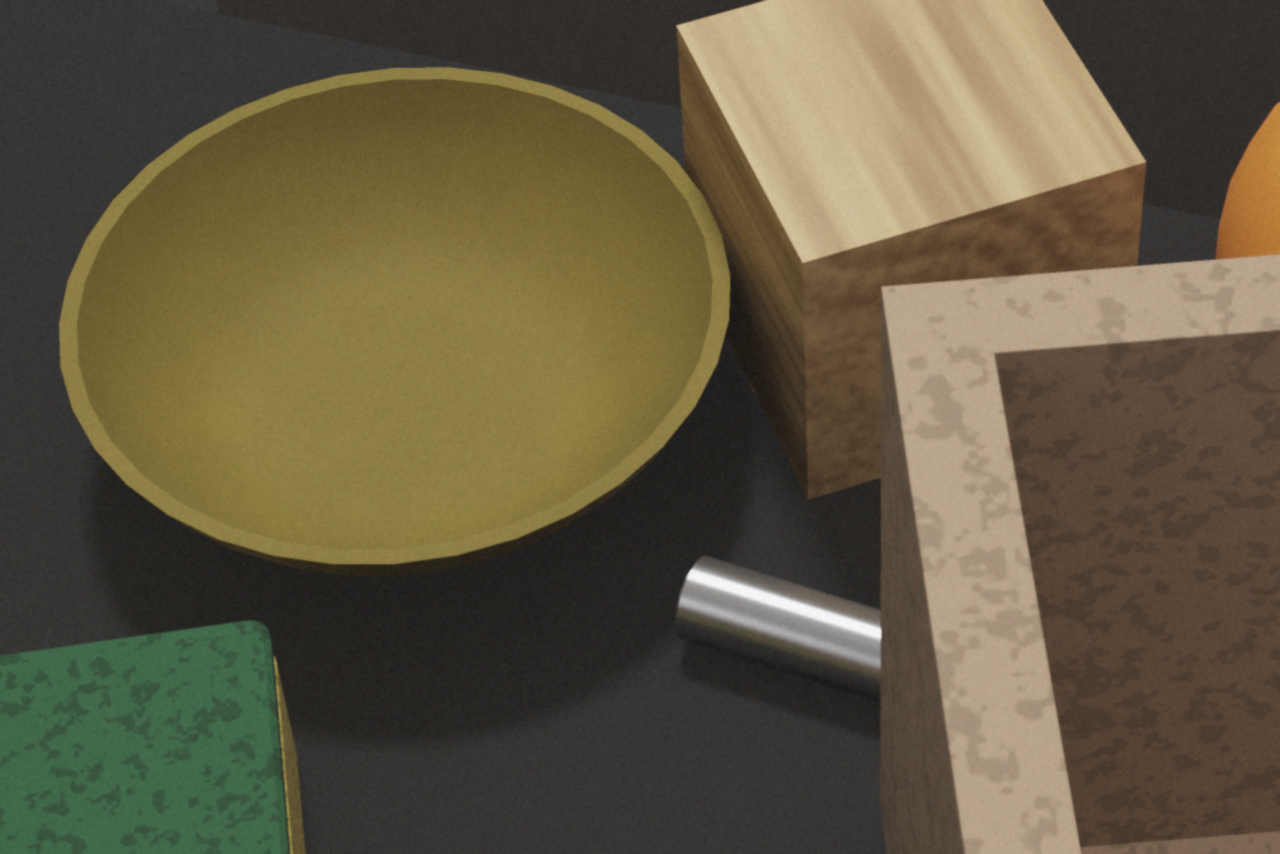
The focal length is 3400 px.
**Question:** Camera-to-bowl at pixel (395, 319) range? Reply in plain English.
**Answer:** It's roughly 0.605 meters from the lens.

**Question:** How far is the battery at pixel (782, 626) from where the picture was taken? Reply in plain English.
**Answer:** I'd estimate 0.545 meters.

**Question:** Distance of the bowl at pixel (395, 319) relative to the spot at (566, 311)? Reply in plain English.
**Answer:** I'd say 0.031 meters.

